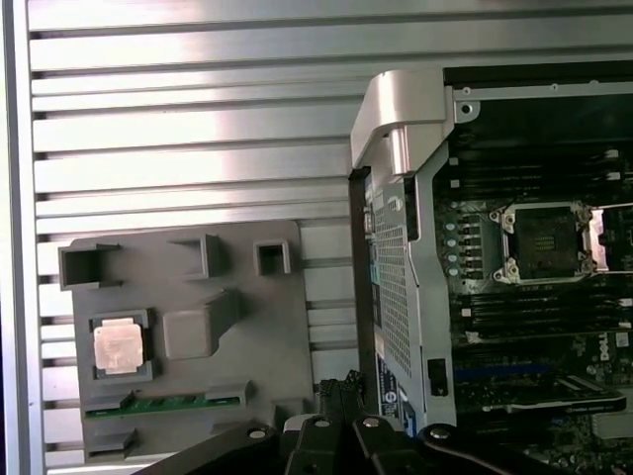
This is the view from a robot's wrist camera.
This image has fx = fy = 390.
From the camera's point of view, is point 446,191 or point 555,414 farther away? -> Point 446,191.
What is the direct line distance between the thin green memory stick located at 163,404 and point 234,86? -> Approx. 305 mm.
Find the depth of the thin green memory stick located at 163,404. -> Approx. 350 mm.
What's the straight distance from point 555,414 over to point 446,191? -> Approx. 197 mm.
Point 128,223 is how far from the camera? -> Approx. 377 mm.
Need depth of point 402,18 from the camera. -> Approx. 387 mm.
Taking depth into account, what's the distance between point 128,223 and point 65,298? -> Approx. 94 mm.
